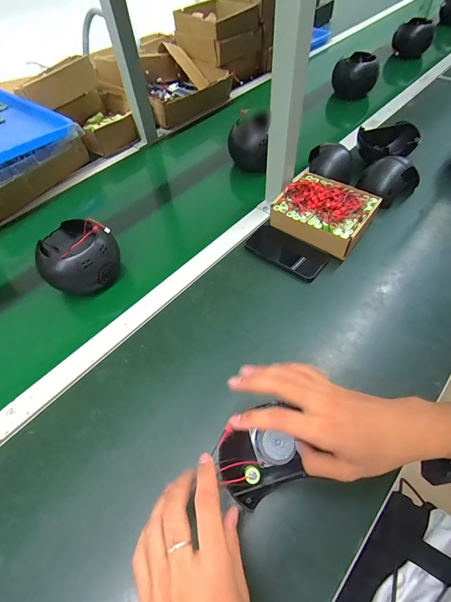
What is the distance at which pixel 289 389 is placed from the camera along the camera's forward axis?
0.300 metres

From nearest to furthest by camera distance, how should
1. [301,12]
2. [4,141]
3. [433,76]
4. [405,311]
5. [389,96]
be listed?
[301,12]
[405,311]
[4,141]
[433,76]
[389,96]

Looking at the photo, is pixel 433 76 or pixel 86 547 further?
pixel 433 76

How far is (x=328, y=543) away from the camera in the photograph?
32.8 centimetres

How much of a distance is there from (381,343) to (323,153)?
442mm

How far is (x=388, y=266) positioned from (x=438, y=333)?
143 mm

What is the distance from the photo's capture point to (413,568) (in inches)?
15.35

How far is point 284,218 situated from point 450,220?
1.153ft

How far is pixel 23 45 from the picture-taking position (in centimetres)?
163.1

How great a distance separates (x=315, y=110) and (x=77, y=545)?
1.228m

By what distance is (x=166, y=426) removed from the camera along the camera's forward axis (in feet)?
1.331

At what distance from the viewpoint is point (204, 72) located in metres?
1.030

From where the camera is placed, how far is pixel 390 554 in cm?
39.8

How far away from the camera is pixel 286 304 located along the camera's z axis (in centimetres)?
50.1

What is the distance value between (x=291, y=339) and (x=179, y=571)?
0.311 metres

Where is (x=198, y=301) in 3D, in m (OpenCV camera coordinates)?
(-0.047, 0.001, 0.523)

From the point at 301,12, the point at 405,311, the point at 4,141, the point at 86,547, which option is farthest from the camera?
the point at 4,141

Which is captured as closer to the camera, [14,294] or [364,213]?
[364,213]

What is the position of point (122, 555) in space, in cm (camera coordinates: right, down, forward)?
(-11.5, 28.3, 33.8)

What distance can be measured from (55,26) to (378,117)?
1.695m

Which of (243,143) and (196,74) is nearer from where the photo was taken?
(243,143)

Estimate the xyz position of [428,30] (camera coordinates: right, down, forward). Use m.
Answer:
(0.779, -1.036, 1.163)

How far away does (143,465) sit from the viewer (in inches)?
15.09
